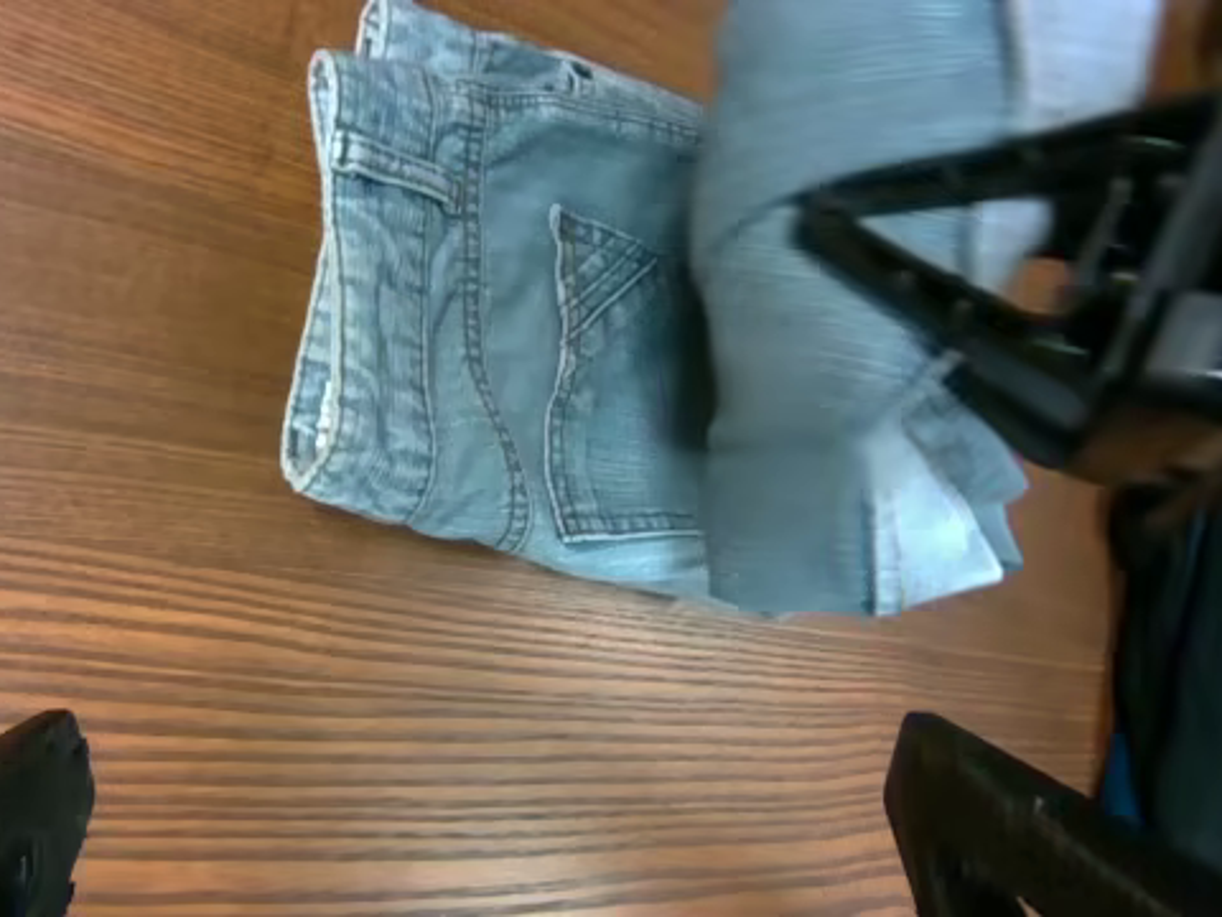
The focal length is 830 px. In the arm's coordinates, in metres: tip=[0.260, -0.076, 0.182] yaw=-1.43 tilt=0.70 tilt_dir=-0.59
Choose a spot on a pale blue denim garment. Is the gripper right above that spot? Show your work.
Pale blue denim garment: at (864, 480)
Spot straight below the gripper: (190, 586)
Gap right in the image ≈ 0.134 m
Gap up in the image ≈ 0.036 m
Image right, in the arm's axes = (cos(yaw), sin(yaw)) = (cos(-1.43), sin(-1.43)) = (0.140, -0.990)
Image up, in the arm's axes = (-sin(yaw), cos(yaw)) = (0.990, 0.140)
Move = gap right × image right + gap up × image up = 0.134 × (0.140, -0.990) + 0.036 × (0.990, 0.140) = (0.054, -0.128) m
Target = tip + move = (0.260, -0.076) + (0.054, -0.128) = (0.314, -0.204) m
Length of the move = √(0.054² + (-0.128)²) = 0.139 m
Lined up (within 0.02 m)? 0.139 ≥ 0.02, so no
